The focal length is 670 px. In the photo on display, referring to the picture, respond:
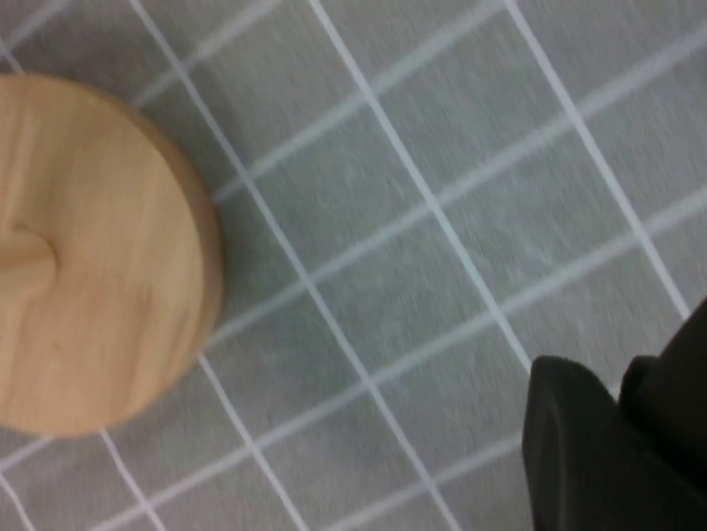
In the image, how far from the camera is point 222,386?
0.224 metres

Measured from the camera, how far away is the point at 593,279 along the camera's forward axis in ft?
0.646

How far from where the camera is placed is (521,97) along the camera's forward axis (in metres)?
0.196

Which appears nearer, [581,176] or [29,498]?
[581,176]

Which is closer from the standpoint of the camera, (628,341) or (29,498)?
(628,341)

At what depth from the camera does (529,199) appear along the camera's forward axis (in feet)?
0.650

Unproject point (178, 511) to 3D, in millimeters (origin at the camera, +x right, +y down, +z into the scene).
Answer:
(-58, 81, 231)

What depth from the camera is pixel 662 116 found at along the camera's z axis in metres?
0.188

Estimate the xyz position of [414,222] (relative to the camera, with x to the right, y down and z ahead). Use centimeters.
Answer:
(2.1, -1.6, 20.6)

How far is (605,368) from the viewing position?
0.653 feet

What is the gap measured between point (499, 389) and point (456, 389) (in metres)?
0.013

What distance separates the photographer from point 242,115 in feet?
0.699

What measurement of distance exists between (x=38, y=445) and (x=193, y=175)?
4.46 inches

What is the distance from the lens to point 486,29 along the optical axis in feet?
0.643

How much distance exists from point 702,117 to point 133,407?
0.620 feet

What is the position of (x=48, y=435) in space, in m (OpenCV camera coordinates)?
(-0.097, 0.052, 0.220)

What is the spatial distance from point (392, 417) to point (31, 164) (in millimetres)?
139

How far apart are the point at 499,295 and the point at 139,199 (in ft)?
0.373

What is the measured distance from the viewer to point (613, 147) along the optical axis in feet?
0.629
